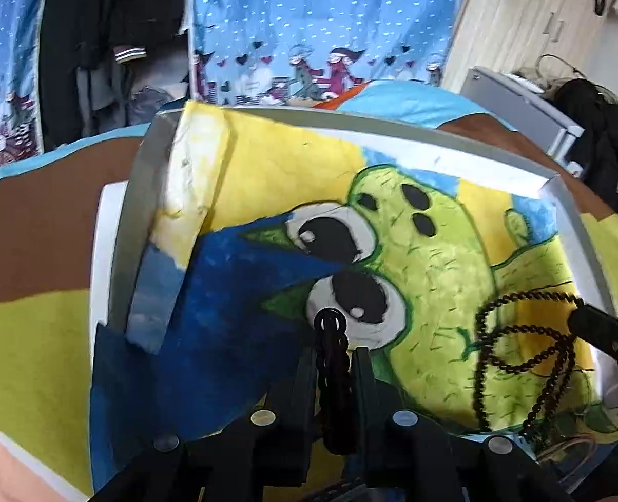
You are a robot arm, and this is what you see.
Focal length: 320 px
Point to a shallow white tray. Answer: [578, 234]
Check if the point at [462, 36] is closer to camera than the colourful cloth at [437, 259]. Return a boolean. Answer: false
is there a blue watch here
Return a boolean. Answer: false
what is distance of the point at [281, 342] to the camera
Answer in a sentence. Answer: From the viewpoint of this photo, the point at [281, 342] is 13.8 cm away.
